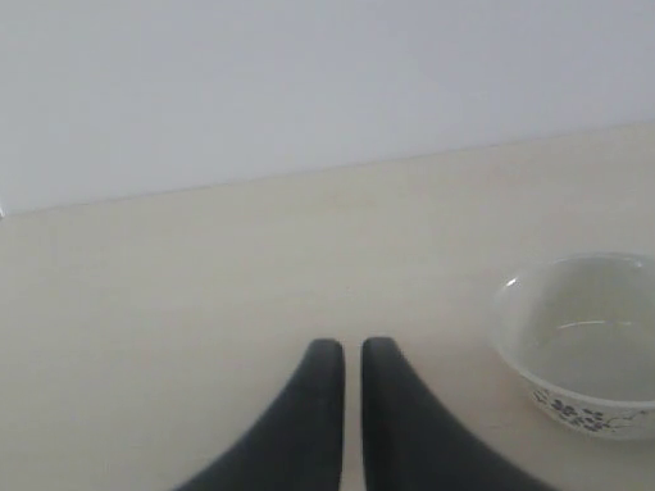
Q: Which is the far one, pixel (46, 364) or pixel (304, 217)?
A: Pixel (304, 217).
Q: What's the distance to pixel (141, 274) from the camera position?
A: 573 millimetres.
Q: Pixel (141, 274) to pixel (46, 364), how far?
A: 118 millimetres.
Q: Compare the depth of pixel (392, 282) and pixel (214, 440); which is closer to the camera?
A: Pixel (214, 440).
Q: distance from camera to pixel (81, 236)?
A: 668 millimetres.
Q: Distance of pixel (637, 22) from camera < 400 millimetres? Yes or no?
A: No.
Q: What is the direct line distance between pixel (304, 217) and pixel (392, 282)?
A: 155 millimetres.
